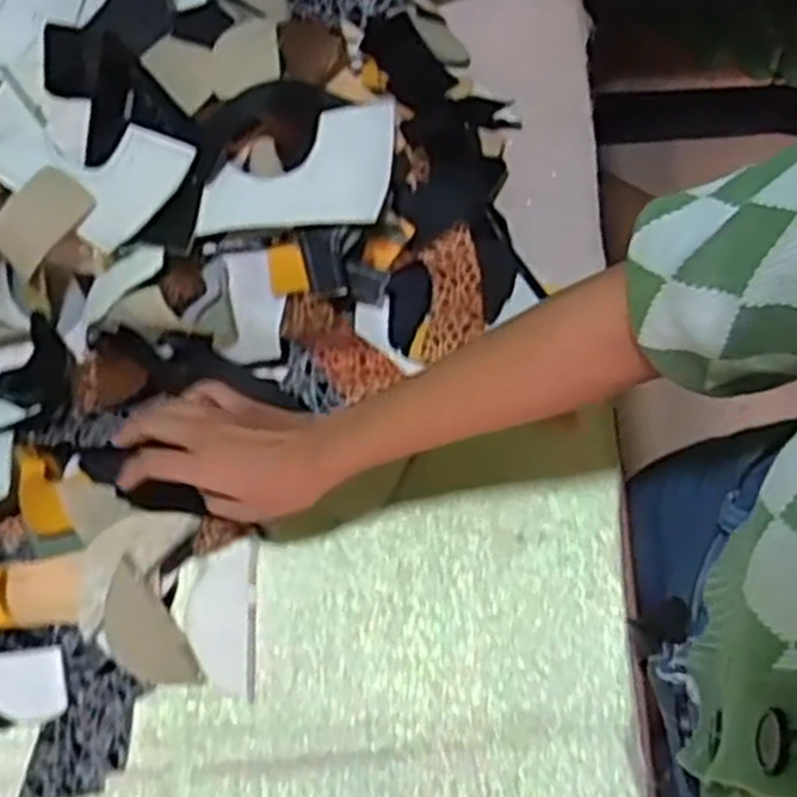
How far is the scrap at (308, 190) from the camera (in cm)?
69.2
